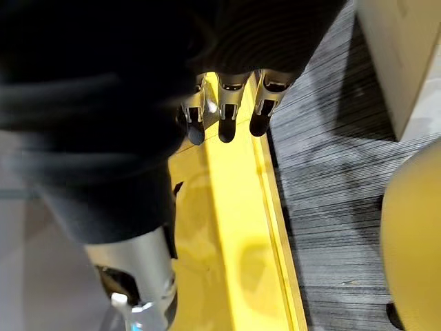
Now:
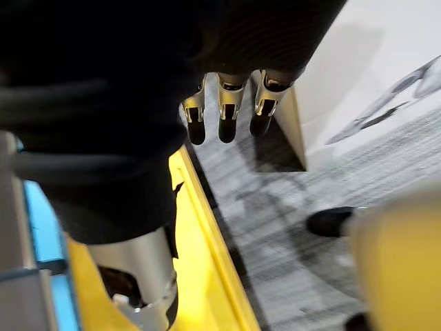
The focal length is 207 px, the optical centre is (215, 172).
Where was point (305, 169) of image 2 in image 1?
[397, 139]
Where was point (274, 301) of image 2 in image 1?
[316, 267]
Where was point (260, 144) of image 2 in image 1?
[346, 102]
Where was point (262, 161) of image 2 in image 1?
[344, 122]
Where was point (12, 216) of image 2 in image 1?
hidden
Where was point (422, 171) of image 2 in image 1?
out of view
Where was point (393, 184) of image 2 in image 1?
out of view
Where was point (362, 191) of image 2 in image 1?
out of view
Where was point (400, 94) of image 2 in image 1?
out of view
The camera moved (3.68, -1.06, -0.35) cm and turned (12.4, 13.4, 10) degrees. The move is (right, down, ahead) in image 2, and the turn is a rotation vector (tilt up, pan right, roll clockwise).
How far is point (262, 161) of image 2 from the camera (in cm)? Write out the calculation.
Same point in image 1: (344, 122)
Lens distortion: small
Corrected for the turn = (344, 122) rotated by (-12.4, -13.4, -10) degrees = (276, 156)
Disparity in x = 276 - 262 = 14 px
Pixels from centre = 276 - 215 = 61 px
Depth = (focal length × move right - pixels from centre × move ahead) / disparity = (207 × 3.68 - 61 × (-0.35)) / 14 = (761.76 - (-21.35)) / 14 = 783.11 / 14 = 55.9 cm
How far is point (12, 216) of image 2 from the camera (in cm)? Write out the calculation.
Same point in image 1: hidden, so can't triangulate
Depth ≈ 68.9 cm
